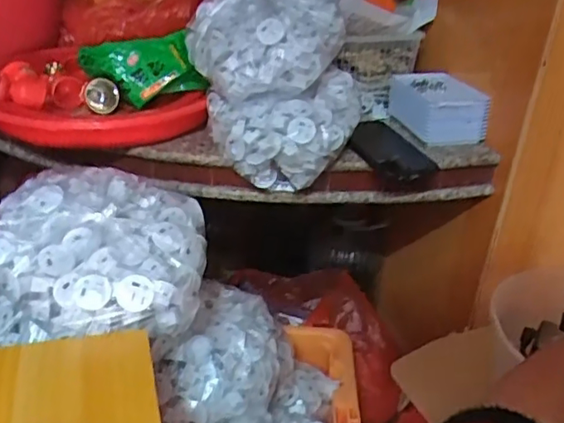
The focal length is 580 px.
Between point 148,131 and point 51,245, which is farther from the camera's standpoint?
point 148,131

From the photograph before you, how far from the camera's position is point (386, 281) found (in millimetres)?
1162

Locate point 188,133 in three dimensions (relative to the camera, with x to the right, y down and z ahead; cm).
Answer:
(-12.4, -10.4, 77.1)

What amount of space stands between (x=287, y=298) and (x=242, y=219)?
0.17 metres

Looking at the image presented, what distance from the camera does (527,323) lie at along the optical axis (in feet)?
2.20

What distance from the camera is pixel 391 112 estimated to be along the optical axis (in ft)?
2.88

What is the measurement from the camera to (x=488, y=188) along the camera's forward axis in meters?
0.82

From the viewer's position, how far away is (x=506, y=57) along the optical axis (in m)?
0.88

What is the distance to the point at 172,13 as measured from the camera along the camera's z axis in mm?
801

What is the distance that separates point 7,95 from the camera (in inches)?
28.46

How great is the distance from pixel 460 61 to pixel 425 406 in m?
0.51

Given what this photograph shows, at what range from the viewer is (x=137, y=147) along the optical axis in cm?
73.6

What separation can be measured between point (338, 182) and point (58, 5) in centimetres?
53.0

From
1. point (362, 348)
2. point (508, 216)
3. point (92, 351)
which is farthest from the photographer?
point (362, 348)

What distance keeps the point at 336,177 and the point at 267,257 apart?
0.48 m

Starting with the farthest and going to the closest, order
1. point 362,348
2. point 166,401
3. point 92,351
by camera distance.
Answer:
point 362,348, point 166,401, point 92,351

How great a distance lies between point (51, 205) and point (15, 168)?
43.2 cm

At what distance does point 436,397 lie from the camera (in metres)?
0.64

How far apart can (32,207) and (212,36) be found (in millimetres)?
285

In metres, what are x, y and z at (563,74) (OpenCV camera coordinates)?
(0.345, -0.168, 0.714)

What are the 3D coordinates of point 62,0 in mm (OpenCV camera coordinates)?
(-344, -331, 907)

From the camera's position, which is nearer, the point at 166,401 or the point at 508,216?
the point at 166,401
